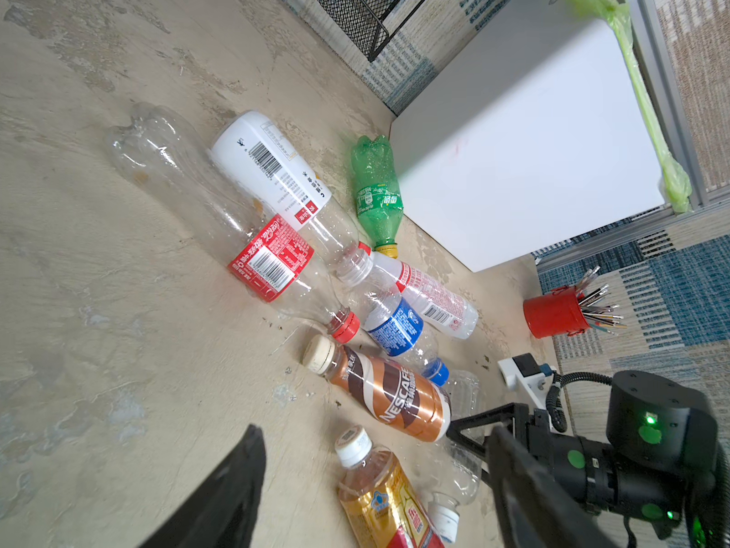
**If I'm looking through this camera, how far away is the bin at (524,142) in meters?**
0.366 m

**If I'm looking through this camera, how far away is the surface at (371,459) in meters?**
0.271 m

**If I'm looking through this camera, how far away is the amber tea bottle at (382,498) in meters?**
0.255 m

